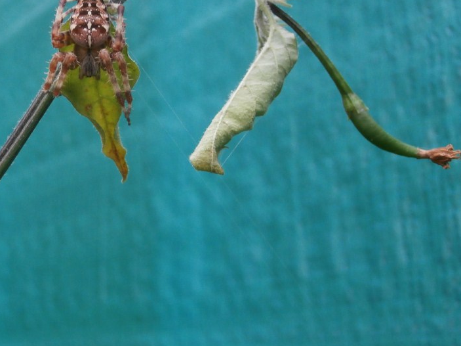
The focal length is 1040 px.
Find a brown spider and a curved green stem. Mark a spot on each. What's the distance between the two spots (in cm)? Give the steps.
Brown spider: at (91, 45), depth ≈ 17.9 cm
Curved green stem: at (362, 109), depth ≈ 16.1 cm
Gap in the image plane ≈ 4.4 cm
Depth gap = 17.9 - 16.1 = 1.8 cm
Straight-line distance = √(gap in the image plane² + depth gap²) = √(4.4² + 1.8²) = 4.8 cm
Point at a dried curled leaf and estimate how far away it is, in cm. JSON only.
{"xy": [248, 97], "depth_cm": 15.4}
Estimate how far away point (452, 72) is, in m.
0.232
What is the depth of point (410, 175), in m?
0.237
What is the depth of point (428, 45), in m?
0.239
